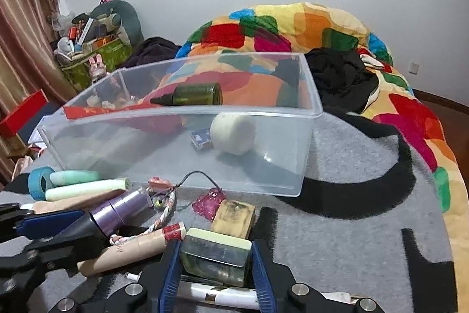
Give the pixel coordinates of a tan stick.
(132,251)
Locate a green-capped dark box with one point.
(216,256)
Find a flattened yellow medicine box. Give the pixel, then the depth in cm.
I can't spot any flattened yellow medicine box.
